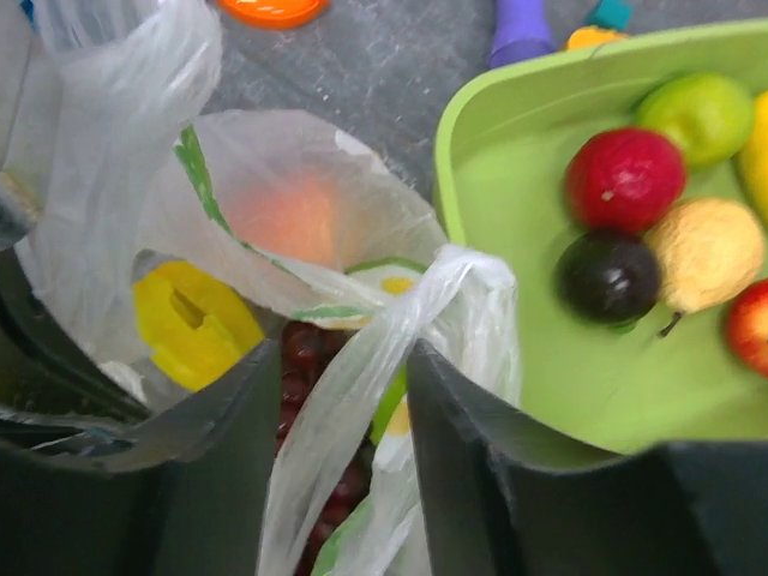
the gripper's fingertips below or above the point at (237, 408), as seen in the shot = Above.
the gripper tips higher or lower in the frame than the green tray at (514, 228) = Lower.
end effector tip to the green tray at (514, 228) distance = 10 in.
